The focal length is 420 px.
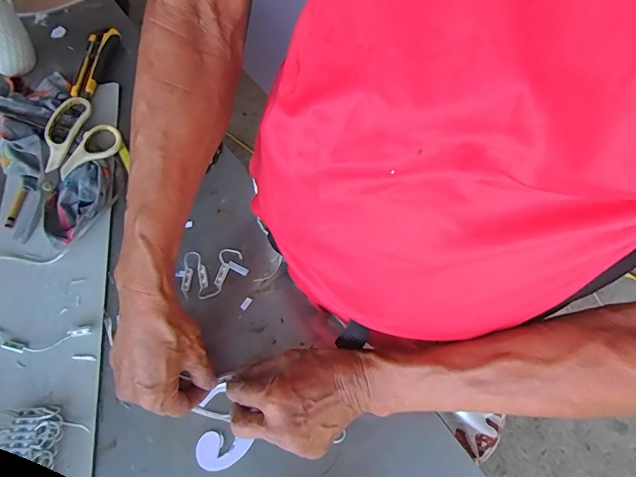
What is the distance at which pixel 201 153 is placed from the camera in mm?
358

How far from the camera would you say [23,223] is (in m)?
0.502

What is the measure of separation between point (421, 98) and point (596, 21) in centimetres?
8.6

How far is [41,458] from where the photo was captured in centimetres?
38.8

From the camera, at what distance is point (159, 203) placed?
0.335 m

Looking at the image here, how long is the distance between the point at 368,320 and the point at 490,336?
0.318ft

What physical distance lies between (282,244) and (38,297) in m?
0.314

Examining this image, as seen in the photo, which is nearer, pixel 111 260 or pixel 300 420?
pixel 300 420

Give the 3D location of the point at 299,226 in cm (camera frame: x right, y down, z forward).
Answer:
(-1.3, -0.9, 30.4)

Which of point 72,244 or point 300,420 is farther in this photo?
point 72,244

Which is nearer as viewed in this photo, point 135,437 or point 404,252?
point 404,252

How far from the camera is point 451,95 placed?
0.208 meters

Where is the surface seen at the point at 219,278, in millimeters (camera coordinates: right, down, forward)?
(-111, 45, 473)

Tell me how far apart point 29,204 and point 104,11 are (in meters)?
0.374

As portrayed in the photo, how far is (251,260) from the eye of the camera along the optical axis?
489 millimetres

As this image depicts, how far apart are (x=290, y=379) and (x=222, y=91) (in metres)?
0.248

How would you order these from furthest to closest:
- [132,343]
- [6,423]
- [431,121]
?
[6,423] → [132,343] → [431,121]

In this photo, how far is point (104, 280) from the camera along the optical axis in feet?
1.565

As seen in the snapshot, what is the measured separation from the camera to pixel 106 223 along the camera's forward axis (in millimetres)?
499

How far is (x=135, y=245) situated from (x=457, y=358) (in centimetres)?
27.1

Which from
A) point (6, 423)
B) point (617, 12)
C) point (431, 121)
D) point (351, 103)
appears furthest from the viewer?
point (6, 423)

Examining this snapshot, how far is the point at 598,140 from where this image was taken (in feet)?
0.563

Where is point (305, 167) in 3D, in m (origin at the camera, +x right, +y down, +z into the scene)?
(-0.008, -0.046, 0.278)
